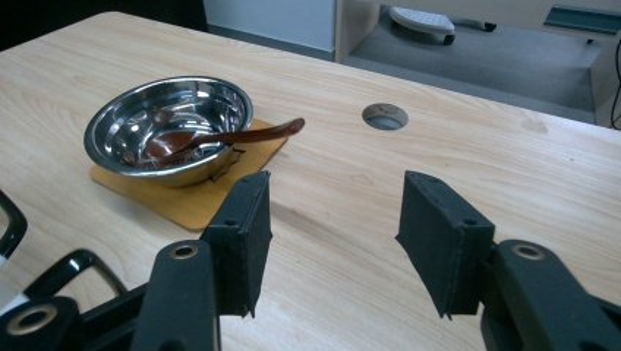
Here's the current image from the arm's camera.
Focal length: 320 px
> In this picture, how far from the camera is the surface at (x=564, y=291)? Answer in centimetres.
It's 5.5 cm away.
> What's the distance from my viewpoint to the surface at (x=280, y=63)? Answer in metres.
It's about 0.430 m away.
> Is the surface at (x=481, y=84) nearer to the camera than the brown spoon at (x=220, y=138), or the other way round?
Going with the brown spoon at (x=220, y=138).
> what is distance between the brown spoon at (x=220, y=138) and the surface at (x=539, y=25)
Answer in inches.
Roughly 53.3 in in a straight line.
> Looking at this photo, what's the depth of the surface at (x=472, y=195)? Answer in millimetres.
269 mm or so.
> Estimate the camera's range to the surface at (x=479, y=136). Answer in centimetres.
Estimated at 32.2 cm.
